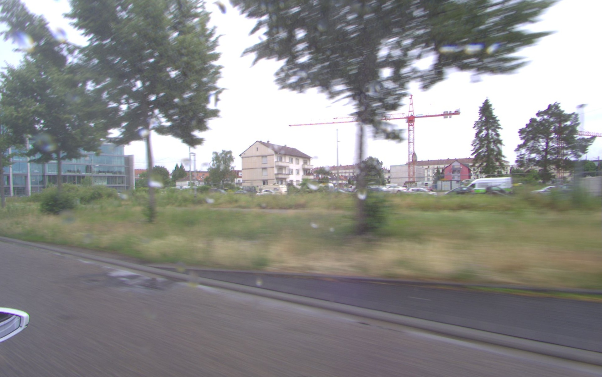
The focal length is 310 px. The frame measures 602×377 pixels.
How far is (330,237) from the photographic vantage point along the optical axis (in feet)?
28.6

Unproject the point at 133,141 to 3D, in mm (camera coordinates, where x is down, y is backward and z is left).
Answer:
(-2249, -13736, 7486)

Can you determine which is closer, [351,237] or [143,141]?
[351,237]

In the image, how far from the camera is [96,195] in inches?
1403

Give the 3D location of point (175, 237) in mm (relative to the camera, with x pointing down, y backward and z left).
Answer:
(1097, -8198, 3362)

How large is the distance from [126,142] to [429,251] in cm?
1328

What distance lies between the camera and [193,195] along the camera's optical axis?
28041 mm

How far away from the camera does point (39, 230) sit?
35.4ft

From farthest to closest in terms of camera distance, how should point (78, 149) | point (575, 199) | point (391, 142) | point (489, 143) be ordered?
point (489, 143), point (78, 149), point (575, 199), point (391, 142)

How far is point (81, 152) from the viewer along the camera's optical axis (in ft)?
71.3

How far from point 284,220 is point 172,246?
18.5 feet

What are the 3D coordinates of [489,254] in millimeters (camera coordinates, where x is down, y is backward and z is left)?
(984, -5270, -3216)

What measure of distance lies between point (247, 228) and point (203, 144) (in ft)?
22.0

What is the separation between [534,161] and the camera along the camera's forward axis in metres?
63.0

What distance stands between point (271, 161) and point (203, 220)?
59.4 m

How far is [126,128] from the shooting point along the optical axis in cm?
1376

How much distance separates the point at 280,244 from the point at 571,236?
6705 millimetres

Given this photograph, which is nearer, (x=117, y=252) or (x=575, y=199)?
(x=117, y=252)

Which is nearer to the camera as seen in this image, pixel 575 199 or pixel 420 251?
pixel 420 251

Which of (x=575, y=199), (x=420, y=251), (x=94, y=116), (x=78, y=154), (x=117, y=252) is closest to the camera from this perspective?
(x=420, y=251)

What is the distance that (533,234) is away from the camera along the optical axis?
23.4 ft

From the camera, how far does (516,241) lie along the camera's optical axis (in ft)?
22.6

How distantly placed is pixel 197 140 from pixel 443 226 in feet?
36.8
